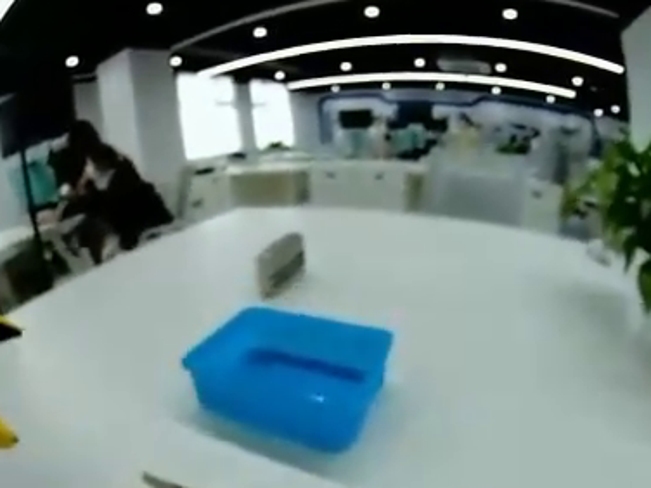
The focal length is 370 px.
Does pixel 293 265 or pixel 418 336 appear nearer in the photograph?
pixel 418 336

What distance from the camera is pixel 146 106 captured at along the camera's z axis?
3.447m

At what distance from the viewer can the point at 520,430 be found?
0.905 feet

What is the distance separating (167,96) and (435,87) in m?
3.728

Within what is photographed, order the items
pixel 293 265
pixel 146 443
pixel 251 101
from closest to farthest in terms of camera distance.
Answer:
1. pixel 146 443
2. pixel 293 265
3. pixel 251 101

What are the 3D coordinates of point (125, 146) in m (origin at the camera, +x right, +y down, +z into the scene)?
(-2.087, -1.172, 3.489)

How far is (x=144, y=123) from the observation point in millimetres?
3463

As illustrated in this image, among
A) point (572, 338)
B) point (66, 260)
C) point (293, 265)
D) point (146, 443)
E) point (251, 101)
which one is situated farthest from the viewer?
point (251, 101)

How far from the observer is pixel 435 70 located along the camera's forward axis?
4978 mm

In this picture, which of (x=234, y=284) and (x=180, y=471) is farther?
(x=234, y=284)

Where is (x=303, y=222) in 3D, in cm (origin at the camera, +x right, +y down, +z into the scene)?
(-6.0, -6.2, 104.7)

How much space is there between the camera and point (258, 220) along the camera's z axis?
1100 mm

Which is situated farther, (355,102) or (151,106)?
(355,102)

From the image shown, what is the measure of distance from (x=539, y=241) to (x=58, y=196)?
196.1 centimetres

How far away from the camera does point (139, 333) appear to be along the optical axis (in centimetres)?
46.5

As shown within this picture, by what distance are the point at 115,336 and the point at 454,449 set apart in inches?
18.20

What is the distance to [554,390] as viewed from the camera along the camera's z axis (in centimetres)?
32.5

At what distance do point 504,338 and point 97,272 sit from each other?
2.741ft

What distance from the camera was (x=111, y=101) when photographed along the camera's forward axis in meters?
3.352

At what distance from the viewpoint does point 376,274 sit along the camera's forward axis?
2.117ft

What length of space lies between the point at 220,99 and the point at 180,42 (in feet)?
5.843

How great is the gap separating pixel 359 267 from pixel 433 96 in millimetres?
5293

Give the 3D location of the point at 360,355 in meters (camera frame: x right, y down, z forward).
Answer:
(0.037, 0.112, 0.360)
